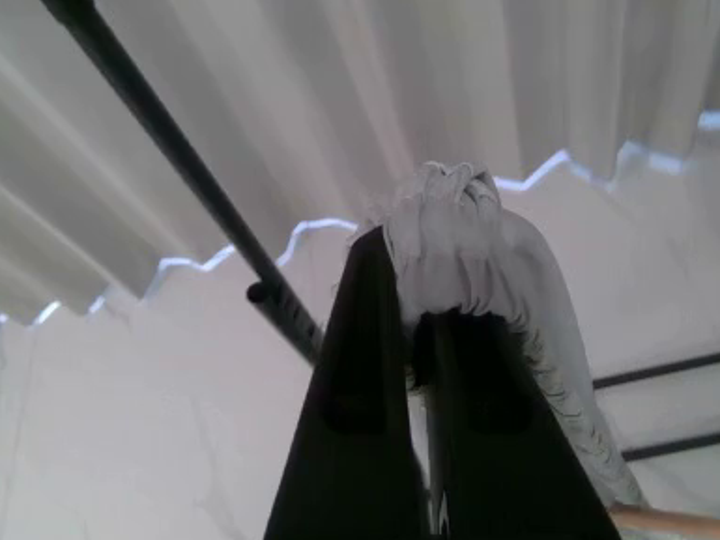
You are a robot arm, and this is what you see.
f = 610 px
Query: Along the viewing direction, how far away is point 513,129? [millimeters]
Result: Around 1301 millimeters.
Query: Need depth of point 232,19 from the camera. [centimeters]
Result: Around 102.8 centimeters.
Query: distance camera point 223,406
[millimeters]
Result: Around 1383 millimeters.
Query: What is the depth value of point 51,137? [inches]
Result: Around 47.3 inches.
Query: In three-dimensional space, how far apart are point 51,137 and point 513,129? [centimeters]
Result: Around 95.7 centimeters.
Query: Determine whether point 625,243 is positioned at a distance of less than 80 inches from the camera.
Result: Yes.
